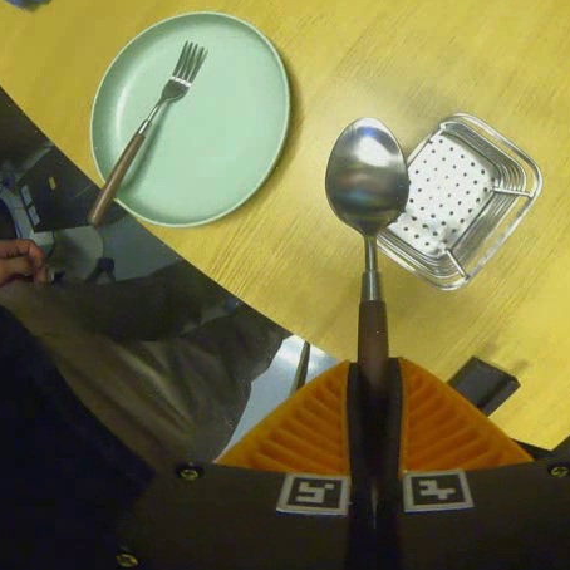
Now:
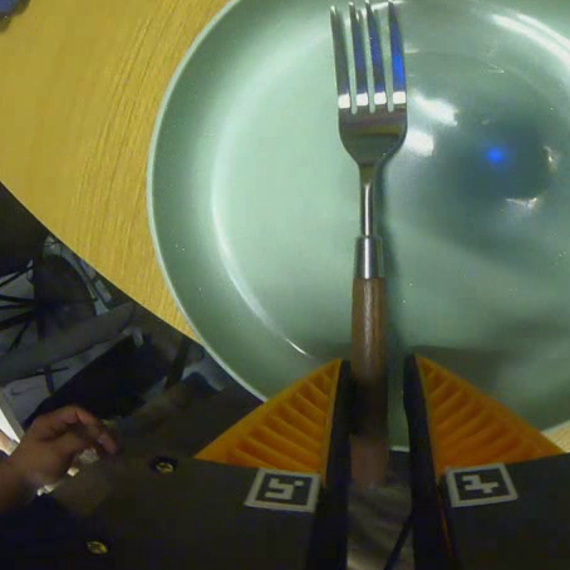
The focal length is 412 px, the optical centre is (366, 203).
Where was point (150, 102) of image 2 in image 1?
[103, 70]
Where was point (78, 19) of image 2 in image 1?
[78, 21]
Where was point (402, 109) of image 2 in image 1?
[186, 82]
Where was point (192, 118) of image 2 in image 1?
[116, 77]
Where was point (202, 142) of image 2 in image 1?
[117, 87]
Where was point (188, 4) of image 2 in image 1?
[129, 29]
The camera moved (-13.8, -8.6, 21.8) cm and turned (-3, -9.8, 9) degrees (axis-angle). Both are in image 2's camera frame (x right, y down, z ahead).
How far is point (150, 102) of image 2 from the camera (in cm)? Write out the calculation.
Same point in image 1: (103, 70)
Lens distortion: too large to triangulate
Estimated depth ~ 17.5 cm
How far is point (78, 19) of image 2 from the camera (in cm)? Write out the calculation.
Same point in image 1: (78, 21)
Lens distortion: too large to triangulate
Estimated depth ~ 18.8 cm
